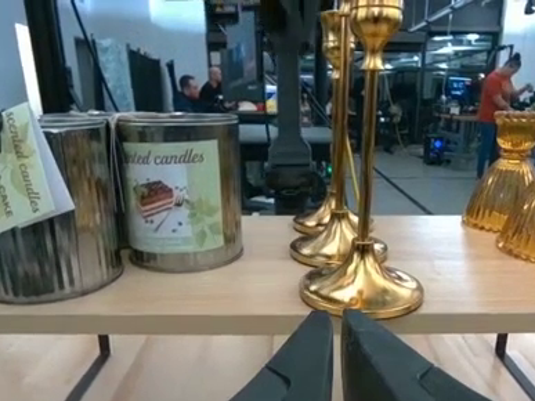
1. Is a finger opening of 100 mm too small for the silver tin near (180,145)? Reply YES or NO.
NO
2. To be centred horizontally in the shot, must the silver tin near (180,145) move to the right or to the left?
right
